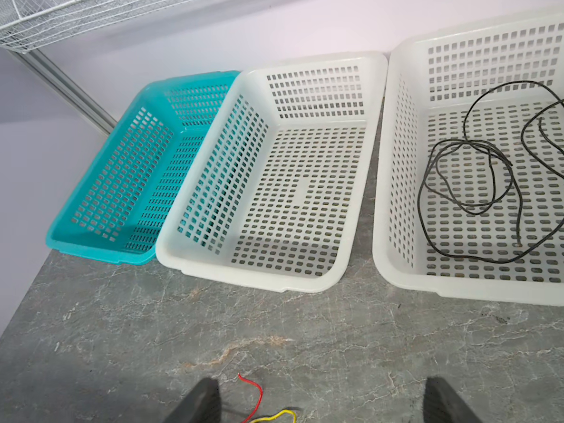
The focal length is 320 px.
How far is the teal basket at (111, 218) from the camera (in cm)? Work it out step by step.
Physical size ~ 35.7 cm
Opposite edges: (94, 259), (177, 78)
Size in the image = sqrt((177 - 94)**2 + (259 - 78)**2) = 199 px
Distance from the camera = focal length * physical size / size in the image = 320 * 35.7 / 199 = 57.4 cm
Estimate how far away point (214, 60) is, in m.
0.63
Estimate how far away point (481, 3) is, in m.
0.46
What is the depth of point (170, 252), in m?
0.41
